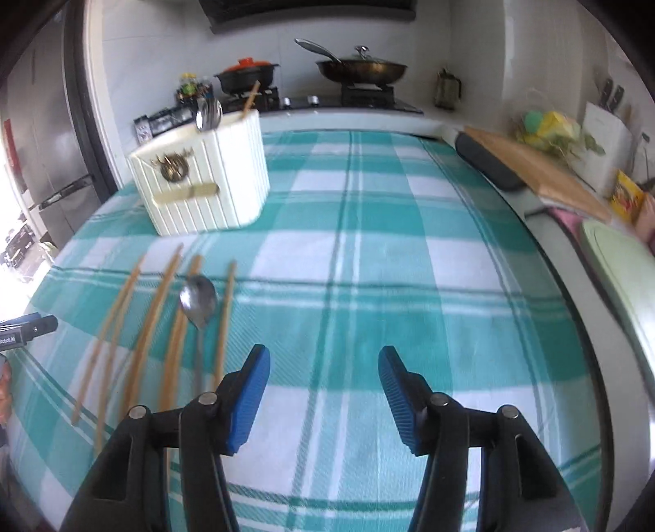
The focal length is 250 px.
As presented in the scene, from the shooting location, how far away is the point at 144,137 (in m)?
0.62

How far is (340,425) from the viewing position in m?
0.14

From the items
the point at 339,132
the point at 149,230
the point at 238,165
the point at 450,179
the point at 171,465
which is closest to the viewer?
the point at 171,465

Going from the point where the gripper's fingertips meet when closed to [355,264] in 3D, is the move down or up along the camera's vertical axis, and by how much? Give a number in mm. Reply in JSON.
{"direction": "up", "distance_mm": 54}

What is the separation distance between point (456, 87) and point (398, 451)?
118.9 cm

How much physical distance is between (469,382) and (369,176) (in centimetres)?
33.4

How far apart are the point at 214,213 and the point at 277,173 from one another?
0.17m

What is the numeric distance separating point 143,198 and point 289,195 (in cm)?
20.5

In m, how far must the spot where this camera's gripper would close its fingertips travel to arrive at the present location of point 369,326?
0.07

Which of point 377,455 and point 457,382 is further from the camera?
point 457,382

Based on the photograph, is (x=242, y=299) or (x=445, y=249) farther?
(x=445, y=249)

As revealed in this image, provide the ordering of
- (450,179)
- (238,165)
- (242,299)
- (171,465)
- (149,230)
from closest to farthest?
(171,465), (242,299), (238,165), (149,230), (450,179)

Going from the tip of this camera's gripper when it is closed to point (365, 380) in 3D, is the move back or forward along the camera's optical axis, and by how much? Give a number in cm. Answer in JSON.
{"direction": "forward", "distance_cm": 3.4}

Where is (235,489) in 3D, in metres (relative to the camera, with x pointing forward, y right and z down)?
(0.111, -0.055, 0.130)

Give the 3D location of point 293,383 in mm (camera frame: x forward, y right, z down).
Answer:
(164, -20, 70)

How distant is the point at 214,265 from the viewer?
251 mm

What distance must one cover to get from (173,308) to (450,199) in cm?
38.3

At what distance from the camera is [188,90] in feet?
2.54

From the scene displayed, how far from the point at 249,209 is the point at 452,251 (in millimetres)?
240

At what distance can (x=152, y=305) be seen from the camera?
0.21 metres

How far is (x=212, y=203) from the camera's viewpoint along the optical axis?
26.4 cm

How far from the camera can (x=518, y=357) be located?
0.16m

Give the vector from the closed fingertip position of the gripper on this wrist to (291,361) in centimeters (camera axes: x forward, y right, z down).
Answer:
(4.7, -2.4, 2.1)

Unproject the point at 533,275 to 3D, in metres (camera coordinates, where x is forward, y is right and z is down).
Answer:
(0.216, 0.245, -0.008)

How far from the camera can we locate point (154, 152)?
0.674 ft

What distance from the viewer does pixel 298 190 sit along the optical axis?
13.79 inches

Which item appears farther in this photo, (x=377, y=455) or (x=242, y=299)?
(x=242, y=299)
